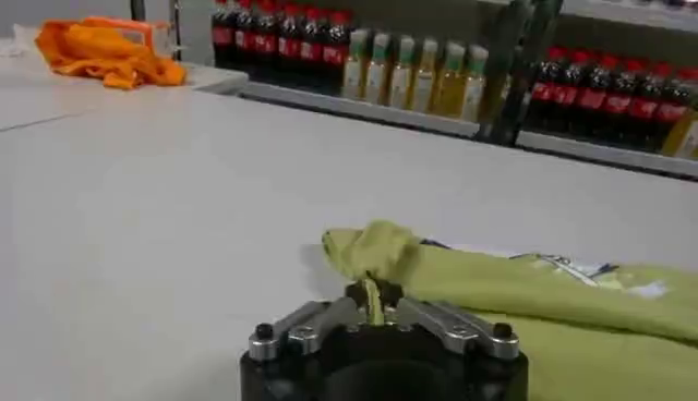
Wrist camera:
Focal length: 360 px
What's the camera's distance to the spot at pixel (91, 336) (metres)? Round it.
0.17

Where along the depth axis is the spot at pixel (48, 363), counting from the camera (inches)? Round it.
6

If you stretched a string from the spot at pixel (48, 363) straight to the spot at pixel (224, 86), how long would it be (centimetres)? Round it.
73

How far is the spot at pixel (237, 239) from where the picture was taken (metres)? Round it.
0.26

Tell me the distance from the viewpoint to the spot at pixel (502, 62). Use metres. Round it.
0.97

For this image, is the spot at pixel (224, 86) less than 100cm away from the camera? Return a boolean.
True

